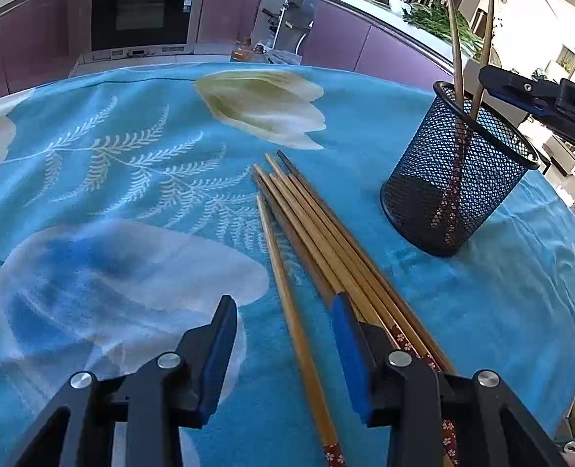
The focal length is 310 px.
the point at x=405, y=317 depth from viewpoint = 15.7 centimeters
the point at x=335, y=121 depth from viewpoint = 27.6 centimeters
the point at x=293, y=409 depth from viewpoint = 11.7 centimeters
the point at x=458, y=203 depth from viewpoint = 17.5 centimeters
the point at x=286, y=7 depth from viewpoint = 135.5 centimeters
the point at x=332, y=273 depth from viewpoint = 16.5 centimeters
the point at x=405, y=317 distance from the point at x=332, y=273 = 4.9 centimeters
